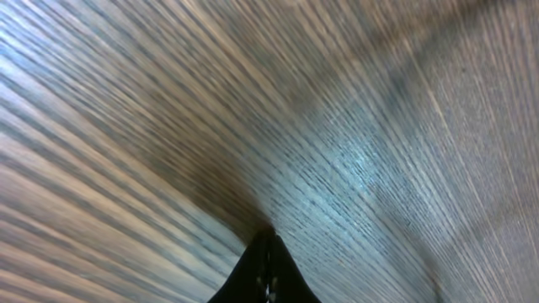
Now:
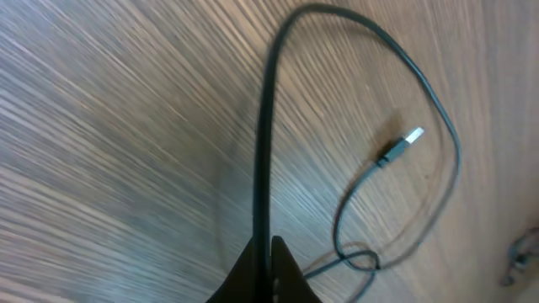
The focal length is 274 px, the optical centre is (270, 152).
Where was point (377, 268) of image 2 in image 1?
out of view
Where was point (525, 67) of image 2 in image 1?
out of view
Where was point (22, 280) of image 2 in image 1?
[94, 118]
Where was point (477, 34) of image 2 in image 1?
out of view
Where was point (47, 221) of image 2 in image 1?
[129, 14]
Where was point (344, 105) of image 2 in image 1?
out of view
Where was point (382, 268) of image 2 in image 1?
out of view
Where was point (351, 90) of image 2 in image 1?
out of view
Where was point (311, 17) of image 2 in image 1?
out of view
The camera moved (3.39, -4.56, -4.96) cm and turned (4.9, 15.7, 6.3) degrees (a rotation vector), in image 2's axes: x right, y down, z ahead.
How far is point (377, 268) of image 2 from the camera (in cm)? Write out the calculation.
Same point in image 1: out of view, so can't triangulate
Depth by eye: about 24.1 cm
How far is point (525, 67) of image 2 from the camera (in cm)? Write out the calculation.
Same point in image 1: out of view, so can't triangulate
Depth by eye: about 24.3 cm
